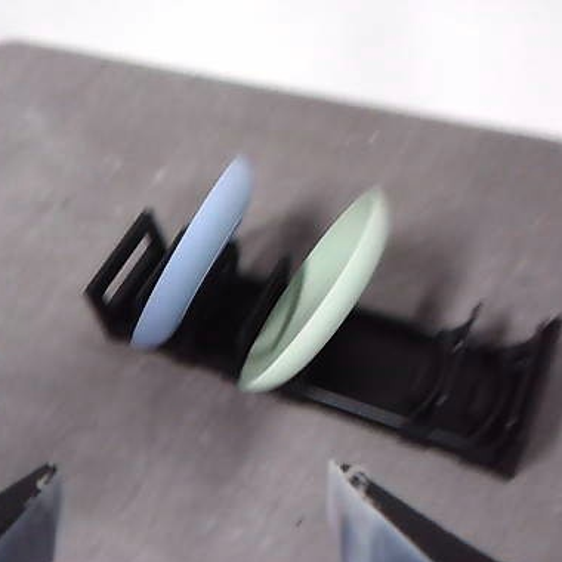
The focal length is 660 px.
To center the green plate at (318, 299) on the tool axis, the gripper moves 3 inches to the right and 3 inches down.
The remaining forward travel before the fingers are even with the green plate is 15 inches.
